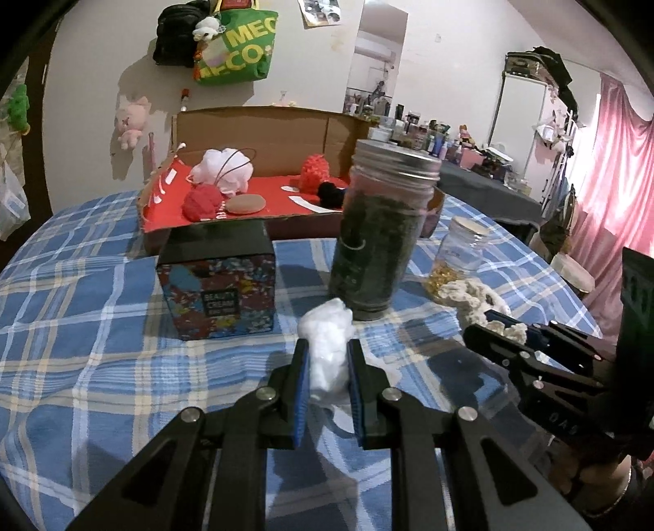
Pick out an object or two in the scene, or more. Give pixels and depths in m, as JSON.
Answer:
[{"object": "white wad", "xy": [328, 346], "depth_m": 0.116}]

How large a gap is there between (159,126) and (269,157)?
3.130 feet

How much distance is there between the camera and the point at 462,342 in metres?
0.19

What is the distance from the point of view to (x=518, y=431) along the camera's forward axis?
0.392 ft

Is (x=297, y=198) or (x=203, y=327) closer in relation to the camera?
(x=203, y=327)

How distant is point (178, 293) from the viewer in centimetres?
12.5

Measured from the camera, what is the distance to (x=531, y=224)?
1.26m

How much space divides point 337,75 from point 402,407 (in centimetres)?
143.5

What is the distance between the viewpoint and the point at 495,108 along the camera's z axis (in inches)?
51.55

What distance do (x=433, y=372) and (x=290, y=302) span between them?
121 mm

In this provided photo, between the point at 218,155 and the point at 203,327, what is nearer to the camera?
the point at 203,327

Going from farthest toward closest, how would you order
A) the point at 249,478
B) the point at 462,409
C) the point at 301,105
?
the point at 301,105
the point at 462,409
the point at 249,478

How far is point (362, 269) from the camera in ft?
0.55

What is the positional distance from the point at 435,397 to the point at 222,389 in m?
0.14

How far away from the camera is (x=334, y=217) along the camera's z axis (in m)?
0.24

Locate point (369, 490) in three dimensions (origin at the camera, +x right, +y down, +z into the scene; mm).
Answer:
(21, 106, 95)

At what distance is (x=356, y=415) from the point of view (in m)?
0.08

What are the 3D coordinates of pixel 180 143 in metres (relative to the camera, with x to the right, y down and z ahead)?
(-0.246, -0.235, 0.317)
